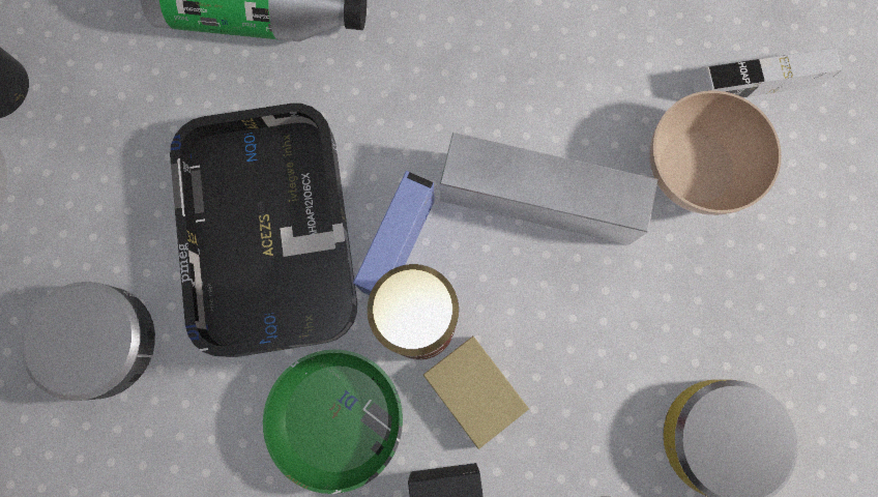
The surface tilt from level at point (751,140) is 66 deg.
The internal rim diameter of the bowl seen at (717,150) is 9.0 cm.
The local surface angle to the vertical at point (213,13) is 33 deg.
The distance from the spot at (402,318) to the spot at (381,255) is 9.4 cm.
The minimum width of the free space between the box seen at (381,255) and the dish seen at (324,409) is 4.3 cm.
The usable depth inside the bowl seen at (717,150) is 4.1 cm.
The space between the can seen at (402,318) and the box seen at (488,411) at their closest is 0.5 cm.
